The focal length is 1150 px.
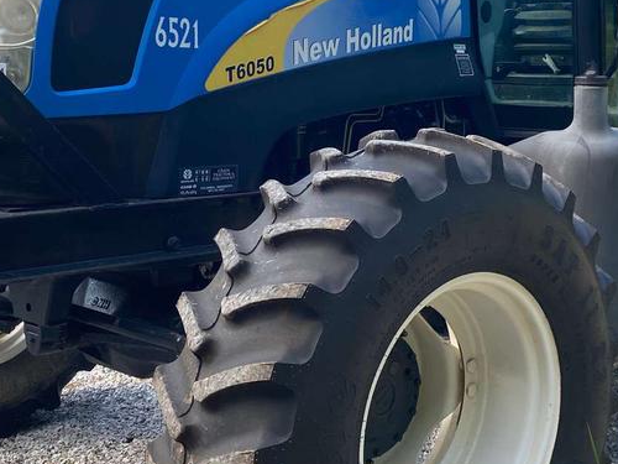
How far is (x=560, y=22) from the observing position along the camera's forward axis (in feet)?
12.6

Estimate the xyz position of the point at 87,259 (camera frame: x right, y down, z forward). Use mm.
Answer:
(-555, 66, 2937)

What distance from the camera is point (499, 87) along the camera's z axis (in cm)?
387

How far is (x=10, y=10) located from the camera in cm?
302

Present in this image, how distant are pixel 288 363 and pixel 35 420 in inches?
98.8

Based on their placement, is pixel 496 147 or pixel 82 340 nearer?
pixel 496 147

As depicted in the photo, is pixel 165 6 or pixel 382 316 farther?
pixel 165 6

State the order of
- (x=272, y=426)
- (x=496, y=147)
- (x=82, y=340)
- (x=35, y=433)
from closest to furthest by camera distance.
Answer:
1. (x=272, y=426)
2. (x=496, y=147)
3. (x=82, y=340)
4. (x=35, y=433)

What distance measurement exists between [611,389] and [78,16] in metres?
1.68

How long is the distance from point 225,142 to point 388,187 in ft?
2.60

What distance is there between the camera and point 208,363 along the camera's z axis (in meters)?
2.38

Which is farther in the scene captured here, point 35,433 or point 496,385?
point 35,433

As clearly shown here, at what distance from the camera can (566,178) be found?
130 inches

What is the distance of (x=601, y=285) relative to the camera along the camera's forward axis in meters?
2.97

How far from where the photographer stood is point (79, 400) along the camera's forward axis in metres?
4.89

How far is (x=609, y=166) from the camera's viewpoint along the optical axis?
332 cm

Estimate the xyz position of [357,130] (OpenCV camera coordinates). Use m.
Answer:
(0.15, -0.31, 3.52)

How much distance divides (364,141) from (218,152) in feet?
1.83

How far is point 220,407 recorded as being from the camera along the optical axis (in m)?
2.33

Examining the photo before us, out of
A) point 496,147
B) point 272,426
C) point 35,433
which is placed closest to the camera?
point 272,426

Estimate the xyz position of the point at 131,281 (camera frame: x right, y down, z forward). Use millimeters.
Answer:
(-501, 138, 3314)

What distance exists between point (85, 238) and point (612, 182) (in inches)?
59.5

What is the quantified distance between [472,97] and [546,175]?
0.70 metres
